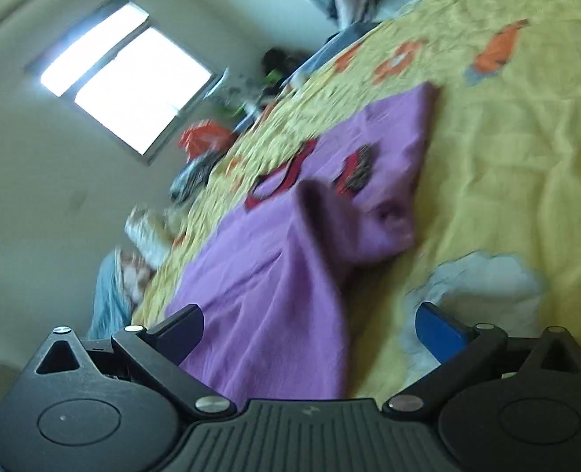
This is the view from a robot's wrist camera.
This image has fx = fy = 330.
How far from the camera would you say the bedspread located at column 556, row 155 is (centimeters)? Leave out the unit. 12.0
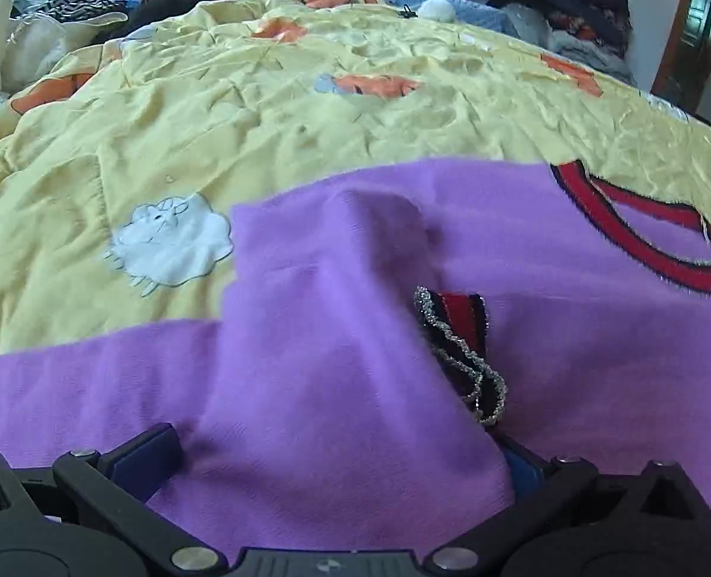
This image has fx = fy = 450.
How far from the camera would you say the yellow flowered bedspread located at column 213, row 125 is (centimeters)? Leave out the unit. 28.4
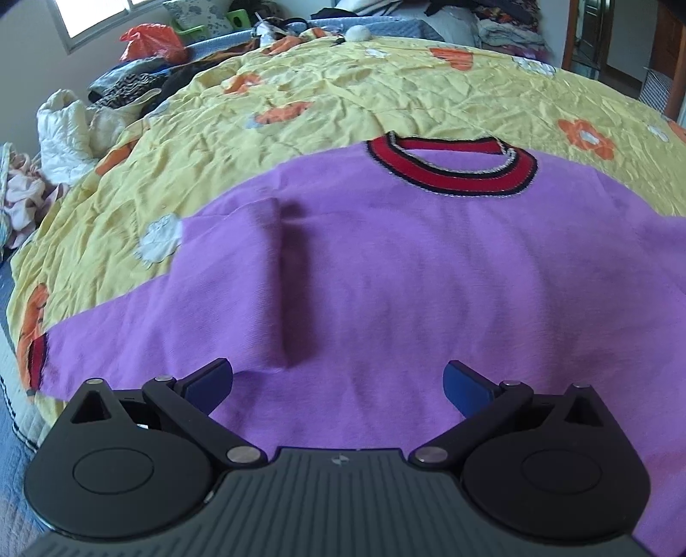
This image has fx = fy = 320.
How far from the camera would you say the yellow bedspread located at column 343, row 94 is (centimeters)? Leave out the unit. 40.7
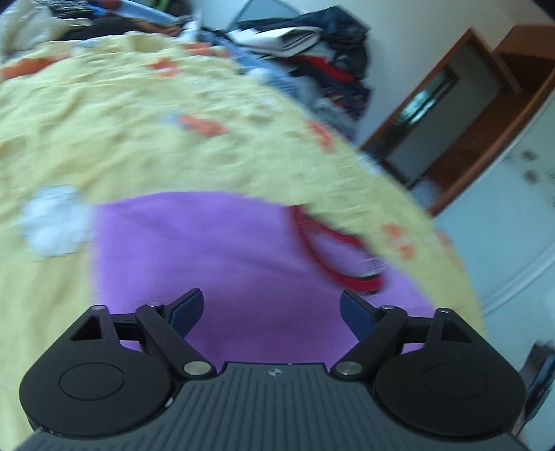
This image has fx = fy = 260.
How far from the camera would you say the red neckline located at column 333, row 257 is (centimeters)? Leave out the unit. 30.1
